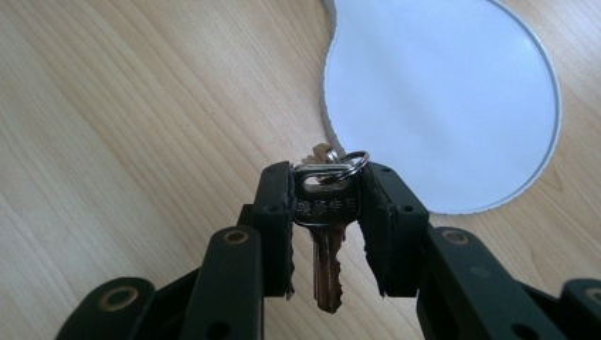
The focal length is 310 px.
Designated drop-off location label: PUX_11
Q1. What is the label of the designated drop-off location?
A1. The designated drop-off location is labelled PUX_11.

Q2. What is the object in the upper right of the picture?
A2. A flat white pad with a rounded edge

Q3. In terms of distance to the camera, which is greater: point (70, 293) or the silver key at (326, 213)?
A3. point (70, 293)

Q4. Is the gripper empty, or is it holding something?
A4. Holding something

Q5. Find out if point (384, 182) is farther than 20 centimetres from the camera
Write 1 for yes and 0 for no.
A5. 0

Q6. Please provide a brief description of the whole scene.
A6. A black two-jaw gripper is positioned above a light wood-grain surface, with a metal key on a ring between its jaws. A flat, pale pad with a rounded outline rests on the surface beyond it.

